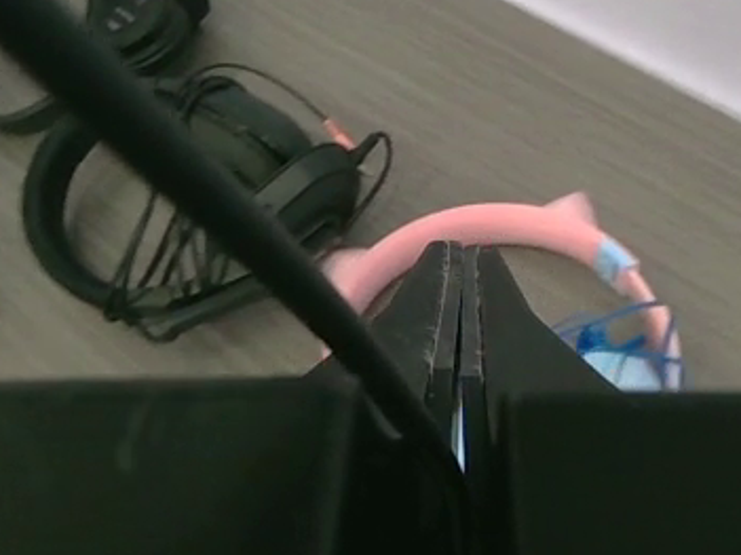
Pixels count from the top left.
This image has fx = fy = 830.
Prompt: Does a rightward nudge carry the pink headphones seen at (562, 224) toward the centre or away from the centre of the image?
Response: away from the centre

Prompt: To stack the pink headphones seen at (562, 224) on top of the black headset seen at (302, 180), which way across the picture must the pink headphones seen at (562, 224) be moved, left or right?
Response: left

